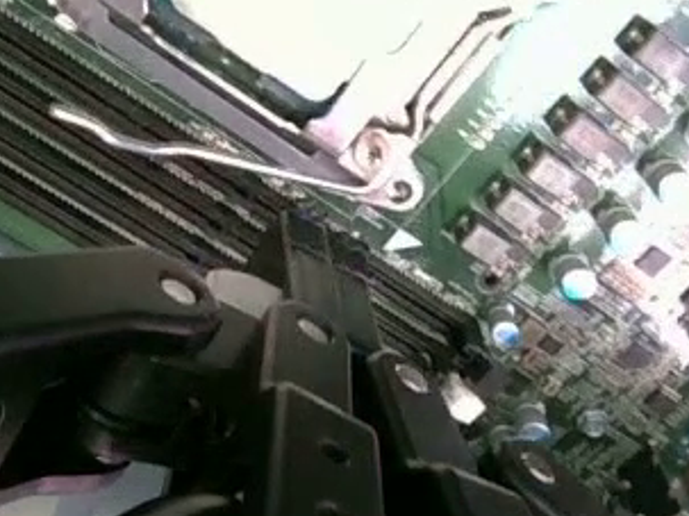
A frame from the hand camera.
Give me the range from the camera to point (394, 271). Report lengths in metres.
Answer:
approximately 0.216 m
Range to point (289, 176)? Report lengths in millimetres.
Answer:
approximately 200 mm
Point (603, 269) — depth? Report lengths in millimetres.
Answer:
approximately 218 mm
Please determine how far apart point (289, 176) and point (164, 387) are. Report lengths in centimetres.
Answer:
approximately 10.1 cm
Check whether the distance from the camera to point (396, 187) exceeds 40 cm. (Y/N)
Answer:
N
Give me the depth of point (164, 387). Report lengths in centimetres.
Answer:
approximately 10.5 cm
